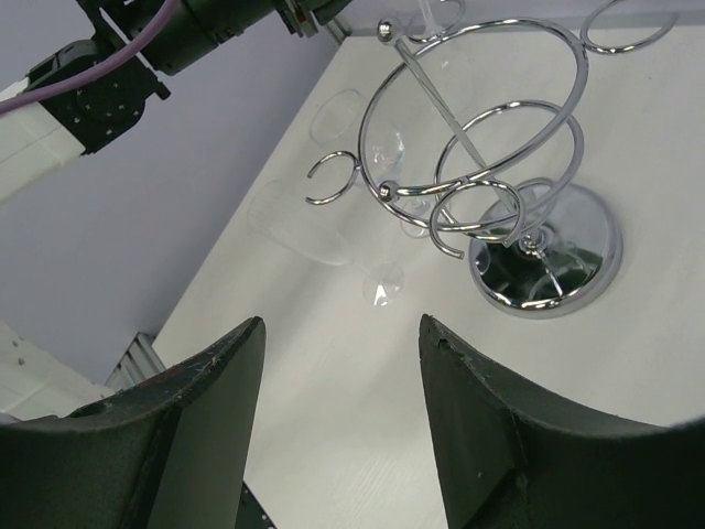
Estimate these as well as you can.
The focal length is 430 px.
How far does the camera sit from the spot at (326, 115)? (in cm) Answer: About 74.6 centimetres.
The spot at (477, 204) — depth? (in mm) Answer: About 513 millimetres.
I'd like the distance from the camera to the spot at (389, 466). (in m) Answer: About 0.445 metres.
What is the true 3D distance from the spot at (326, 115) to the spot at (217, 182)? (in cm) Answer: About 25.6 centimetres.
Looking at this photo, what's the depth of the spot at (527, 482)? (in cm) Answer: About 6.2 centimetres.
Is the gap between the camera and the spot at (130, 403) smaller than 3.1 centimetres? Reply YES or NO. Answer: NO.
